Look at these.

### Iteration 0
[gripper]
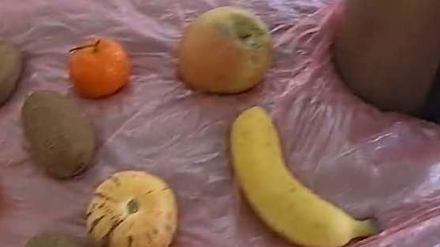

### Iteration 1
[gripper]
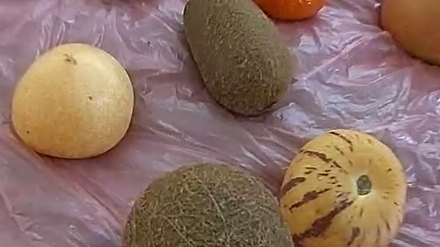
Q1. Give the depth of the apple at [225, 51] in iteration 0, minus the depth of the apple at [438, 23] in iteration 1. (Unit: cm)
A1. 10 cm

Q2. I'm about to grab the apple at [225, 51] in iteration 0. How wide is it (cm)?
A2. 7 cm

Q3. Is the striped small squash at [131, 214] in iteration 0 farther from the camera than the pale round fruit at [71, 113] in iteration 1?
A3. Yes

